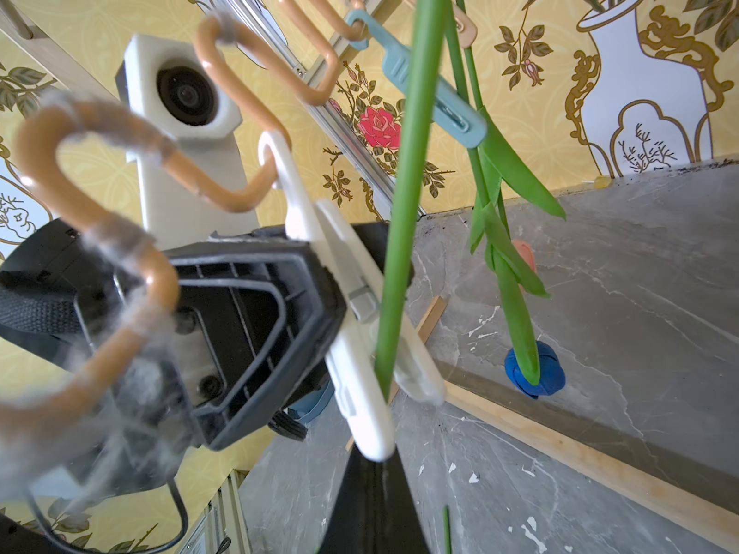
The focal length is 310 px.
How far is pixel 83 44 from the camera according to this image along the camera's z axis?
54.5cm

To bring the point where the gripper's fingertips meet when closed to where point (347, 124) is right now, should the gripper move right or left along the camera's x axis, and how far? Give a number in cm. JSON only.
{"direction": "left", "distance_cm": 5.4}

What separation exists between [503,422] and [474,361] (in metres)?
0.126

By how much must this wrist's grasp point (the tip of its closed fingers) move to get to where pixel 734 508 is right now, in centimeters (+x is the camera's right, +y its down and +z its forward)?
(24.7, 9.5, 11.6)

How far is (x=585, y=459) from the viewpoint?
24.3 cm

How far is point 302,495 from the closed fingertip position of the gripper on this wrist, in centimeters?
49.1

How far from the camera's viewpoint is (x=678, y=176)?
15.61 inches

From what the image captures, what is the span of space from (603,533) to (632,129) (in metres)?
0.456

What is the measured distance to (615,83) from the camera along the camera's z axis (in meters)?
0.404

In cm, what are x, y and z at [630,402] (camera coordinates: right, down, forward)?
(23.8, 10.7, 28.6)

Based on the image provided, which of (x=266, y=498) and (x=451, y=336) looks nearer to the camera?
(x=451, y=336)

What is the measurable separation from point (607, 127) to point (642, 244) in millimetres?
179

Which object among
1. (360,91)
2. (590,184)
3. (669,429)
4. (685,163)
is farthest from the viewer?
(360,91)

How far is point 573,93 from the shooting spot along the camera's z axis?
1.444 ft

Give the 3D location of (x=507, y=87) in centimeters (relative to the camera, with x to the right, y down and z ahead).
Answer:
(21.2, -27.2, 48.3)

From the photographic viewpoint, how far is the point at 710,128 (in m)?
0.381

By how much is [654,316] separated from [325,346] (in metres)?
0.381

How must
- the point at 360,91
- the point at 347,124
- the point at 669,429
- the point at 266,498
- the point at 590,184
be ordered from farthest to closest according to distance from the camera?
the point at 347,124
the point at 360,91
the point at 266,498
the point at 590,184
the point at 669,429

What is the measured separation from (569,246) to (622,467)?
0.960 ft

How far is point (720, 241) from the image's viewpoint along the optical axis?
0.319 metres

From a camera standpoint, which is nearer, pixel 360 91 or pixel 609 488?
pixel 609 488

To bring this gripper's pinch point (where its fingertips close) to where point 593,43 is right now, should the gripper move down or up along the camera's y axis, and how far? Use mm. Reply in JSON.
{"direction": "up", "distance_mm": 320}

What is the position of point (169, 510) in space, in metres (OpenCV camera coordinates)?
(-0.419, 0.456, 0.646)

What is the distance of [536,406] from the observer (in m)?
0.338

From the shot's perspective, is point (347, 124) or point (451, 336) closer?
point (451, 336)

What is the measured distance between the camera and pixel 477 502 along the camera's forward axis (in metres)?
0.318

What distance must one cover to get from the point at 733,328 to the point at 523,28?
39.4 cm
